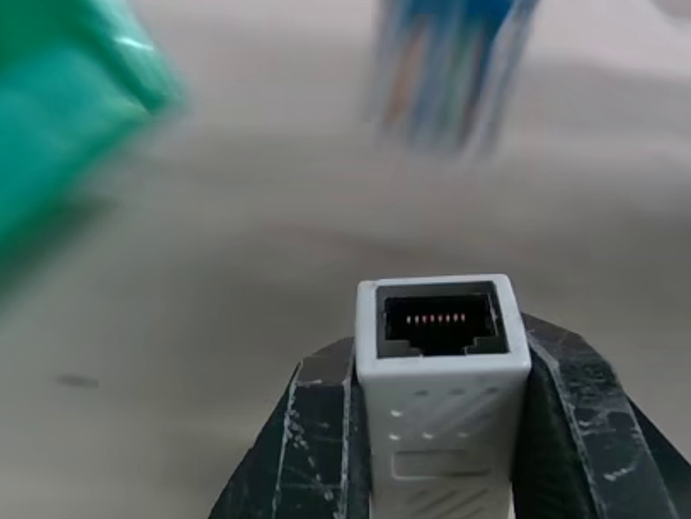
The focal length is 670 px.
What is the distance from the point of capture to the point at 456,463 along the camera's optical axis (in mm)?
83

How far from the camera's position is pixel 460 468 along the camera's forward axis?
0.083m

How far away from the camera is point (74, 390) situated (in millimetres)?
124

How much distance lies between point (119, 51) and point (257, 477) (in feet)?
0.437

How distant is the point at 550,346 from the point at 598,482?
0.075 feet

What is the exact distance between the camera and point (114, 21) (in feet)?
0.553

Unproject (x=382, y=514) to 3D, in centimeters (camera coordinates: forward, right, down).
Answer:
(8.9, 0.5, 3.5)

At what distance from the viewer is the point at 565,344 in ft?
0.263

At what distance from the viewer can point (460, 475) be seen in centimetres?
8.4

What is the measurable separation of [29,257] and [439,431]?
11.9cm

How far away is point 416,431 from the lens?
0.080 meters

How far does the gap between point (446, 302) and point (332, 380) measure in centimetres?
1.9

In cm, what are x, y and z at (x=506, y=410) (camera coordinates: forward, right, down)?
(7.9, 1.9, 1.8)

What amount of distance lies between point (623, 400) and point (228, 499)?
0.136 feet

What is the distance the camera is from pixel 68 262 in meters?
0.159

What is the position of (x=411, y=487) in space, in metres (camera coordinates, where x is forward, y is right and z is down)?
(0.085, 0.009, 0.030)

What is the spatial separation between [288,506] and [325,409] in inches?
0.51

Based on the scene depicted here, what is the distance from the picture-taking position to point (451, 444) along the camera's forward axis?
81mm
